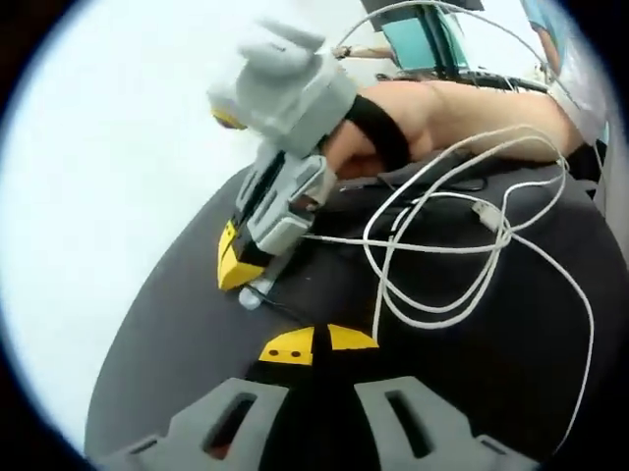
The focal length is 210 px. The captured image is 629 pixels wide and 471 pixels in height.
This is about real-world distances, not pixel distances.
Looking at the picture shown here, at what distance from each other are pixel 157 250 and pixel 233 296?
0.28 metres

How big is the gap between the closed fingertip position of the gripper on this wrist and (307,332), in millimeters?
25

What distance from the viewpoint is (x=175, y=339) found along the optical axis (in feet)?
0.49

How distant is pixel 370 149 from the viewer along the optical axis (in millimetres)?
123

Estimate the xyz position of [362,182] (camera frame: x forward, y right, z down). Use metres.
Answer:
(0.234, 0.049, -0.063)

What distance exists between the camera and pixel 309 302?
0.453ft

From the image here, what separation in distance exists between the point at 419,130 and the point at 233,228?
16.1cm

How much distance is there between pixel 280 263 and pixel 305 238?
0.04 meters

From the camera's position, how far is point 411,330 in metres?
0.10

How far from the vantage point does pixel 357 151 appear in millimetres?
120

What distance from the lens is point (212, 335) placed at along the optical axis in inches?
5.57

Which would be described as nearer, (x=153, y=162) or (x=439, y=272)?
(x=439, y=272)

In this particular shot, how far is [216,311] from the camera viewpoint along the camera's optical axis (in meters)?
0.16

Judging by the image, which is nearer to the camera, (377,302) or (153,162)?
(377,302)

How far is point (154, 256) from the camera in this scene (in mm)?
306

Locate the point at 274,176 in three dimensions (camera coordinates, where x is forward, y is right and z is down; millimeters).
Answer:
(142, -32, -43)

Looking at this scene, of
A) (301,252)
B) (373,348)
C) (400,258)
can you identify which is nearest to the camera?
(373,348)

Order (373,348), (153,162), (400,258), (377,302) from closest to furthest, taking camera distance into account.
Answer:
(373,348) < (377,302) < (400,258) < (153,162)

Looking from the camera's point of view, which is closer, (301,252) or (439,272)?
(439,272)

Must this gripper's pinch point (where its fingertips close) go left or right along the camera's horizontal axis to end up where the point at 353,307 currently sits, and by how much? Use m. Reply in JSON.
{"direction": "right", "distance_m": 0.023}

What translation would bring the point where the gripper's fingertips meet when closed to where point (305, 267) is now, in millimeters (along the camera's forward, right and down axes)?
(43, -10, -25)

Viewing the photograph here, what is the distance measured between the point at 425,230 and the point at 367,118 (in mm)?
92

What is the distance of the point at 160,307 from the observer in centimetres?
20.0

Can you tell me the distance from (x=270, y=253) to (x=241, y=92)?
94mm

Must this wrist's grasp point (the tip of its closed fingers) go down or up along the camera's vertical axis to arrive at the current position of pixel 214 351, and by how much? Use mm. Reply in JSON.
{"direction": "down", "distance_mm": 39}

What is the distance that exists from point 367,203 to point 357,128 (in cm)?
9.9

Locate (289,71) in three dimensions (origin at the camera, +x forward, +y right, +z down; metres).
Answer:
(0.073, -0.014, -0.077)
